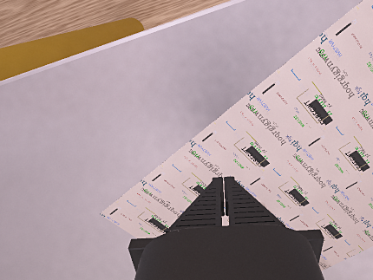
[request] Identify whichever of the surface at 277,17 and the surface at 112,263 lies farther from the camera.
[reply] The surface at 112,263
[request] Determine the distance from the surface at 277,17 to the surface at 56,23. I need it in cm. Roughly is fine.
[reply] Around 104 cm
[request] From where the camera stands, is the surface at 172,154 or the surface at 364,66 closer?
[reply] The surface at 364,66
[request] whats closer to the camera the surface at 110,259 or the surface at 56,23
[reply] The surface at 110,259
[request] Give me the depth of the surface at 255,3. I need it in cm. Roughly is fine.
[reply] Around 14 cm
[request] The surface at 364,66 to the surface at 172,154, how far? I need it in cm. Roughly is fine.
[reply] Around 15 cm
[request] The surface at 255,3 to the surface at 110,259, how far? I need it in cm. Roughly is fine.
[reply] Around 28 cm
